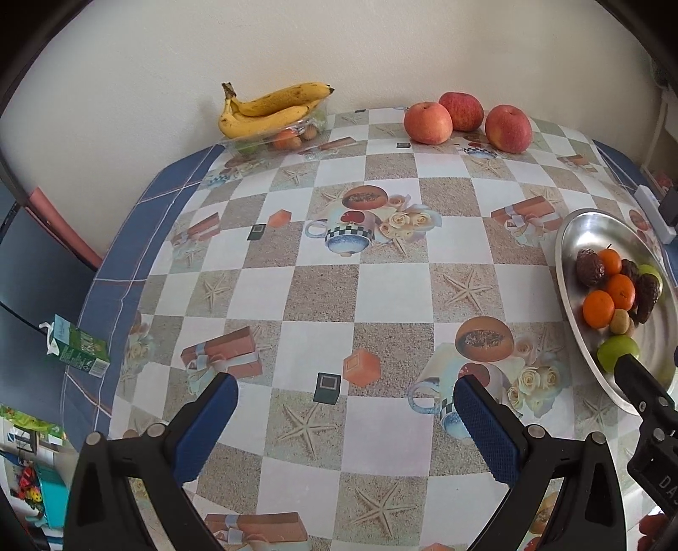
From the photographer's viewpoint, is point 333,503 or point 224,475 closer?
point 333,503

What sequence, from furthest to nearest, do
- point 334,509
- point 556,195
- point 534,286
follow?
point 556,195 > point 534,286 > point 334,509

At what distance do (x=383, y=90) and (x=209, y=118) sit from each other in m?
0.39

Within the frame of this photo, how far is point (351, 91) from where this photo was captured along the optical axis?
38.1cm

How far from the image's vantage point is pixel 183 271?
296 millimetres

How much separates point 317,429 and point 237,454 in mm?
79

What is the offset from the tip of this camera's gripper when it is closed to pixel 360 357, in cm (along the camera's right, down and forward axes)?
(1.4, 1.3, 7.4)

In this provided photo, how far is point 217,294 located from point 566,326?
1.178 feet

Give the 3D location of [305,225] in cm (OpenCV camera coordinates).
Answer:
(-4.3, -8.2, 28.4)

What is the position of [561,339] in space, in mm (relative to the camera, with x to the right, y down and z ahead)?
(195, 37, 170)

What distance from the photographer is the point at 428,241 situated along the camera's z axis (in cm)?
24.5

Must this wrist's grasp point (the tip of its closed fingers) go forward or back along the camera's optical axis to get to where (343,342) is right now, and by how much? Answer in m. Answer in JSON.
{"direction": "forward", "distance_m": 0.083}

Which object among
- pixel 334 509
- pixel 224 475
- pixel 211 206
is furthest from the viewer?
pixel 211 206

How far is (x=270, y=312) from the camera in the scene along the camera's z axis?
240 millimetres

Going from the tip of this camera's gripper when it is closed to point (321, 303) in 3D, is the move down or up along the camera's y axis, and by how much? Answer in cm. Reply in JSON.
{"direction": "up", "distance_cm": 3.0}

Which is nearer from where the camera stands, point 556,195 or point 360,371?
point 360,371

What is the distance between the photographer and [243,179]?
1.198ft

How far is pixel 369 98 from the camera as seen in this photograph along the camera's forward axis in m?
0.39

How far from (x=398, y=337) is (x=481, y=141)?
0.35 metres

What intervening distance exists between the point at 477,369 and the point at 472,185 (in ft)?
0.70

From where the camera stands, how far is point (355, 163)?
32.0cm

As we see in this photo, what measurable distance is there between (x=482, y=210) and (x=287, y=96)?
0.34m

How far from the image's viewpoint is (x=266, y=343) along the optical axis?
227 millimetres

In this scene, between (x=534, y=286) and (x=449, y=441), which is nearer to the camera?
(x=449, y=441)

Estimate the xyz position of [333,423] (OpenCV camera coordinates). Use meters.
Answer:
(-0.008, 0.097, 0.185)

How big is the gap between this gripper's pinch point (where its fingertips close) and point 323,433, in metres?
0.09

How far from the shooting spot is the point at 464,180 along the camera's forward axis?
0.878 ft
